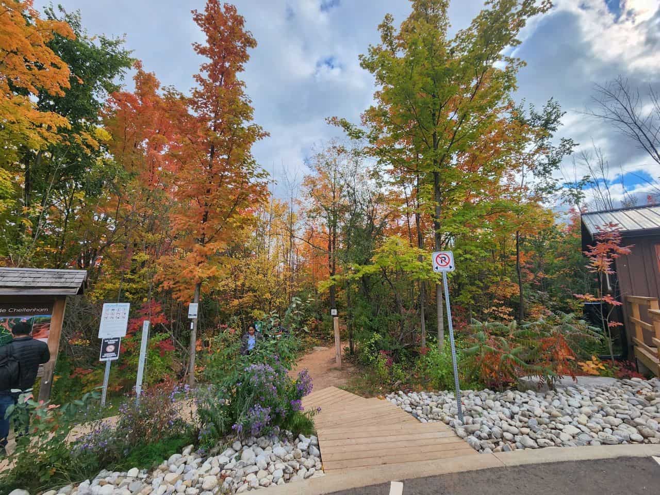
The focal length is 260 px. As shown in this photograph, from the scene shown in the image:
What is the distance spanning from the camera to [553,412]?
3.24 meters

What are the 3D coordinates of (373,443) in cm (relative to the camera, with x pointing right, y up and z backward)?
(45, -205, -269)

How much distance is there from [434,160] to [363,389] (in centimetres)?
575

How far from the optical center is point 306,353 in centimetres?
1053

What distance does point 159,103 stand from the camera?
864cm

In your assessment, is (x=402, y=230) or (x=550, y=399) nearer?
(x=550, y=399)

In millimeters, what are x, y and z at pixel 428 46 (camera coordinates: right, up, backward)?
(2112, 4330, -5535)

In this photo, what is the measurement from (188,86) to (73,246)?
5.90m

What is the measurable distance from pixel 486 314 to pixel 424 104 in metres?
7.03

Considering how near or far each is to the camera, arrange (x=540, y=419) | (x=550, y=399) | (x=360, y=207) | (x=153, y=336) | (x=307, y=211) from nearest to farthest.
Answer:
(x=540, y=419), (x=550, y=399), (x=153, y=336), (x=360, y=207), (x=307, y=211)

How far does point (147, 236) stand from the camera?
7.68 meters

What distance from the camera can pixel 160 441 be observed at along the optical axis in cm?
270

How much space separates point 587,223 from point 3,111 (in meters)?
13.8

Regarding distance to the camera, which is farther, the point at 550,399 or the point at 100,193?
the point at 100,193

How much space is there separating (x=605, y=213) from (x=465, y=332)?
512cm

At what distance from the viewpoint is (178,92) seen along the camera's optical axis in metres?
6.23

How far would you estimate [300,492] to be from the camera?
2021 millimetres

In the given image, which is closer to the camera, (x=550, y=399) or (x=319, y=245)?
(x=550, y=399)

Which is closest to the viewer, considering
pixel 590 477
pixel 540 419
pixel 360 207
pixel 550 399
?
pixel 590 477

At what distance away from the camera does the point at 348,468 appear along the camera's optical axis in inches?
91.0

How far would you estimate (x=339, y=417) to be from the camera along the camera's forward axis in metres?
3.74

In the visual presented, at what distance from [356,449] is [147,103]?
11.9m

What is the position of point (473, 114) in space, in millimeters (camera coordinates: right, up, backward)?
(3428, 3169, -6145)
